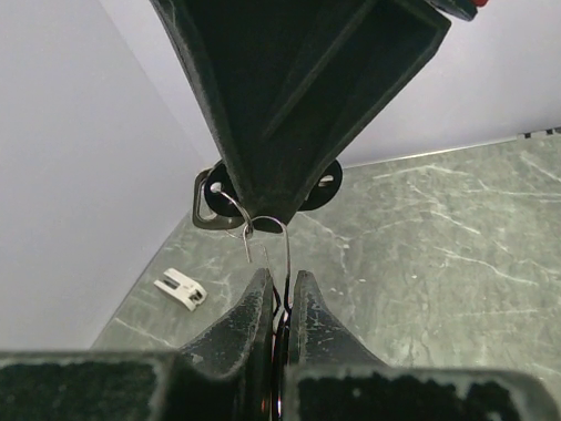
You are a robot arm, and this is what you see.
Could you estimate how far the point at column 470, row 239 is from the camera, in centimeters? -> 51.8 cm
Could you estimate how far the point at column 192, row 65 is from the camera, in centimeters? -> 9.9 cm
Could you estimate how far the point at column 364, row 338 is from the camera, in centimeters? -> 47.8 cm
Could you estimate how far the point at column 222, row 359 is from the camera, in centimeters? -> 7.7 cm
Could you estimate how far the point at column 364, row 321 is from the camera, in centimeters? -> 49.6 cm
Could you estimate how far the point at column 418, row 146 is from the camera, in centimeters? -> 75.5 cm
